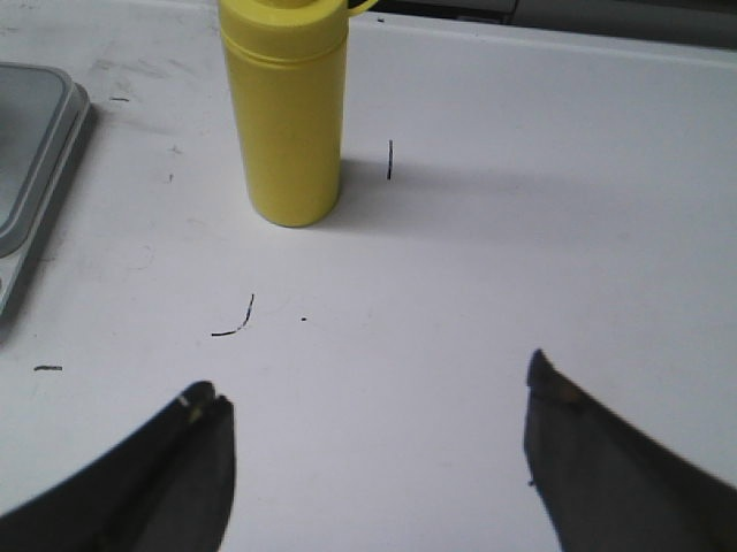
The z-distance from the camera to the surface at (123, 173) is 15.8 inches.
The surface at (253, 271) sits 14.7 inches from the camera.
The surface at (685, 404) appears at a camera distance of 13.8 inches.
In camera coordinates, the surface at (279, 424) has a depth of 12.8 inches.
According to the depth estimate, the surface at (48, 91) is 15.0 inches from the camera.
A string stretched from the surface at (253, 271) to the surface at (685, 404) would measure 11.1 inches.
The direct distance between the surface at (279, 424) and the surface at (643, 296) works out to 10.0 inches.
